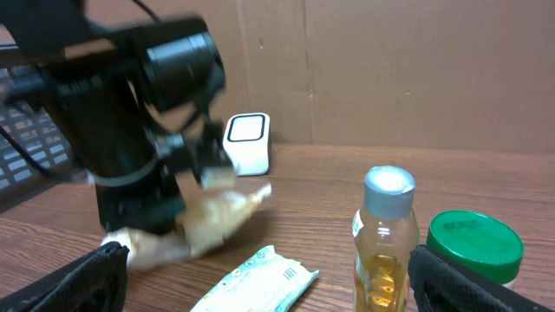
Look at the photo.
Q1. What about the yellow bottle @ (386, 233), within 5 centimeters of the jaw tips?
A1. no

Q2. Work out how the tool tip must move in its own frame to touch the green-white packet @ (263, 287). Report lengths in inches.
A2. left by 0.5 inches, down by 6.5 inches, forward by 5.0 inches

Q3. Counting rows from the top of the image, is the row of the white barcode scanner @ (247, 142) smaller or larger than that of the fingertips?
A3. smaller

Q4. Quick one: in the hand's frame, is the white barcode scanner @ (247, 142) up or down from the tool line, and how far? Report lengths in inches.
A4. down by 5.0 inches

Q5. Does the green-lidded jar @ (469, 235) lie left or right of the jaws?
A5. right

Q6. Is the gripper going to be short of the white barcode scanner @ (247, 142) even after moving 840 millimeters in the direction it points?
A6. no

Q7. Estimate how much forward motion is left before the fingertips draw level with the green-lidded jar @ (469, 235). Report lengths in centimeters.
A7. approximately 11.4 centimeters

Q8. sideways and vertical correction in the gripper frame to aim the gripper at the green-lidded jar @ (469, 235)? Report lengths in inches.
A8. right by 6.4 inches, down by 3.4 inches

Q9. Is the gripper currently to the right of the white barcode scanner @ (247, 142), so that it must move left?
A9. yes

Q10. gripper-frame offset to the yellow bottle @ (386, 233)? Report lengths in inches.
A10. right by 2.8 inches, down by 1.9 inches, forward by 2.8 inches

